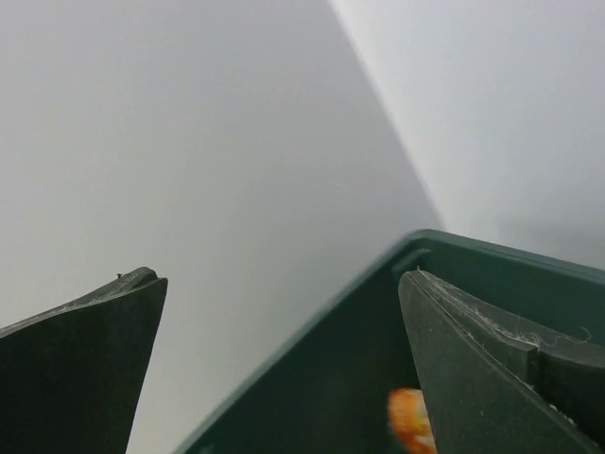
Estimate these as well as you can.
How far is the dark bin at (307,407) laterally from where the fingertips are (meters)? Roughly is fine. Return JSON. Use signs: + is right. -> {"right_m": 0.02}
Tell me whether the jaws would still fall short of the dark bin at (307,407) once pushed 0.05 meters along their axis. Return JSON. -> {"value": false}
